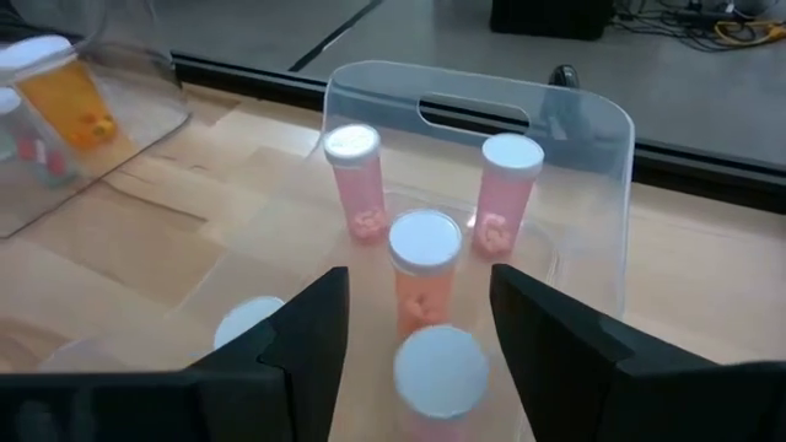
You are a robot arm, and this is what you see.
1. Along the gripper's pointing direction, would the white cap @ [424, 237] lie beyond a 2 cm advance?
yes
